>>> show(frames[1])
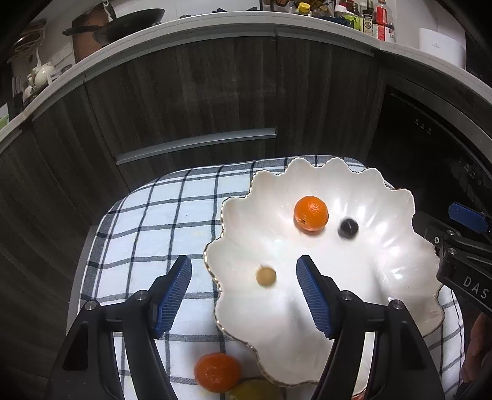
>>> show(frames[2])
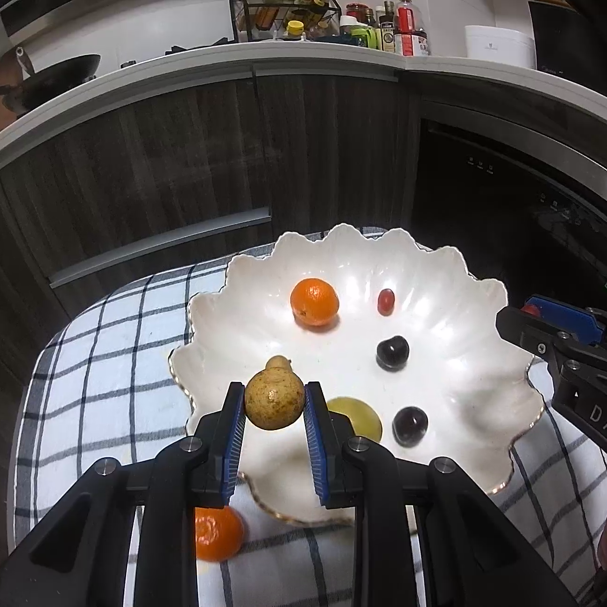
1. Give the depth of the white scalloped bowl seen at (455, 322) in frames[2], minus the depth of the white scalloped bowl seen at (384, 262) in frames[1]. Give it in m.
0.041 m
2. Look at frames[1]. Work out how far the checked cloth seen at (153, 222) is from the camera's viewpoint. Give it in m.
0.277 m
